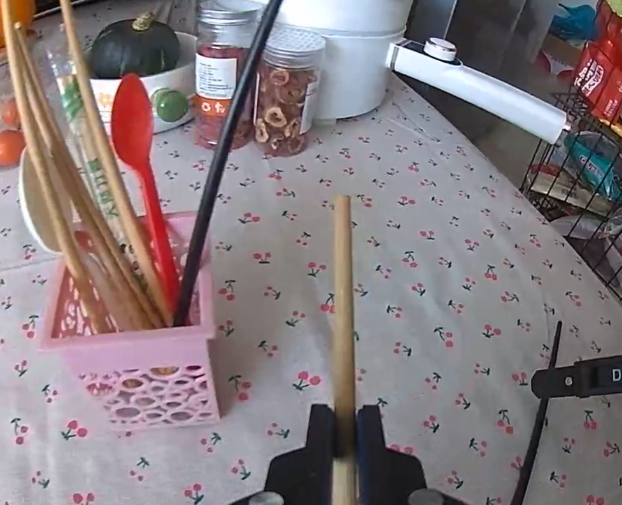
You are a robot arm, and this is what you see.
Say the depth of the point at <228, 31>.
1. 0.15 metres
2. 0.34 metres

2

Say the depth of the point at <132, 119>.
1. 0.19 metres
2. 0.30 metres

1

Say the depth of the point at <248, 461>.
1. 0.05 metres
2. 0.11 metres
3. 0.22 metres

3

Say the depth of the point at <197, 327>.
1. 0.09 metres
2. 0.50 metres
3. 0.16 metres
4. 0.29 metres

3

